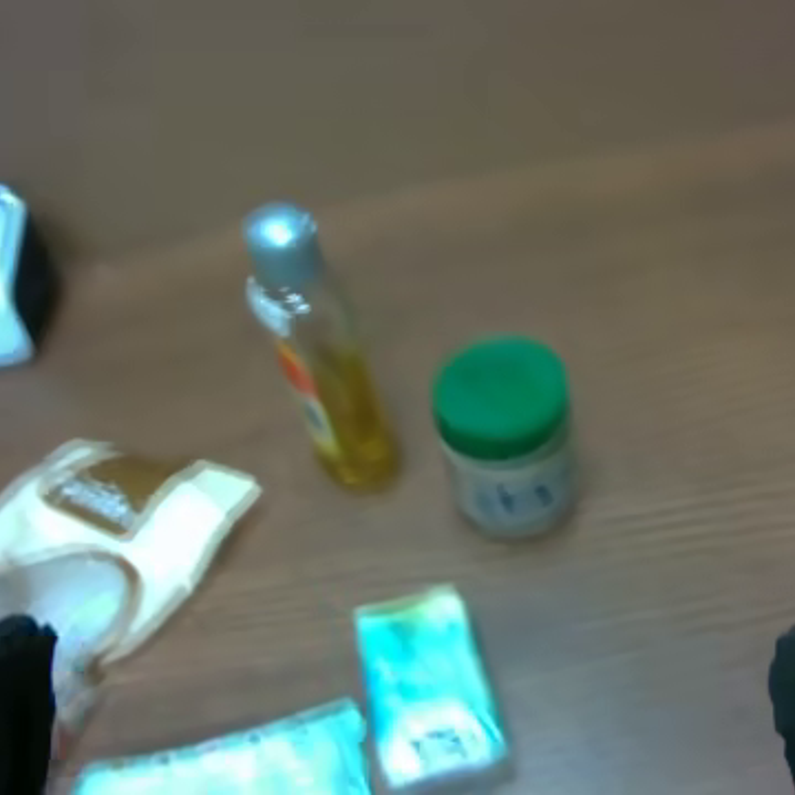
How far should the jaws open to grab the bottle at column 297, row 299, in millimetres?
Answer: 40 millimetres
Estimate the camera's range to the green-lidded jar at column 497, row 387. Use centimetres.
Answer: 34.0 centimetres
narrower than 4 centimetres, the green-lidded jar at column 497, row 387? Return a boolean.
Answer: false
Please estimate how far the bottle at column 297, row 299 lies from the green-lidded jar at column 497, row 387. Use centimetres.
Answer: 10.2 centimetres
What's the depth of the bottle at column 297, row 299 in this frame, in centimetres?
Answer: 32.8 centimetres
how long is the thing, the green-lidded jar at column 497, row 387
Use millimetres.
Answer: 101 millimetres
